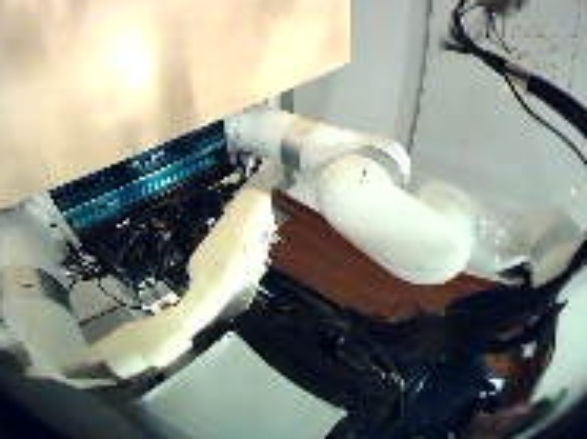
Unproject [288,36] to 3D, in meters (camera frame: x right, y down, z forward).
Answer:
(-0.011, -0.332, 0.359)

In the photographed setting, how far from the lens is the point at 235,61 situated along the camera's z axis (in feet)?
1.025

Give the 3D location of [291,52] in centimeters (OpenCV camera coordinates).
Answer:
(-0.4, -31.6, 38.9)

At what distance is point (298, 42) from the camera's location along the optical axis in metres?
0.388

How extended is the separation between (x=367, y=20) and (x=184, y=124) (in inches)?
38.60

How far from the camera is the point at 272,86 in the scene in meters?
0.409

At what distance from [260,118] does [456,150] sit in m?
0.979

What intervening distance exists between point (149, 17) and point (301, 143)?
282 millimetres

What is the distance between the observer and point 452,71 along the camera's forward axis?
0.727 metres

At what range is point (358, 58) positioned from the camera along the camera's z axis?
93.9 centimetres

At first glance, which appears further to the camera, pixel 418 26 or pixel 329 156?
pixel 418 26

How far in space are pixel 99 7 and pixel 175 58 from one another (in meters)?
0.119

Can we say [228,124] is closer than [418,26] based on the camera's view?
Yes

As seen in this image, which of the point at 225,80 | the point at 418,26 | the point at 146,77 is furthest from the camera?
the point at 418,26

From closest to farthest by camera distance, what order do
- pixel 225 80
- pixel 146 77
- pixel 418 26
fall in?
1. pixel 146 77
2. pixel 225 80
3. pixel 418 26

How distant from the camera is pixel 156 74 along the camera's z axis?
0.792ft

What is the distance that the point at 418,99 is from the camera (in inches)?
36.30

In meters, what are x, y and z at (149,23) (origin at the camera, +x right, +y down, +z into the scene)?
(-0.182, -0.202, 0.191)

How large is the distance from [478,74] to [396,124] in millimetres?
466

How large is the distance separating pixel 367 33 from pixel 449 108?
515mm

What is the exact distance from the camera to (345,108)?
118.9 centimetres

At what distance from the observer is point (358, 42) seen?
87.6 centimetres

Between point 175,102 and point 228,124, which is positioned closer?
point 175,102
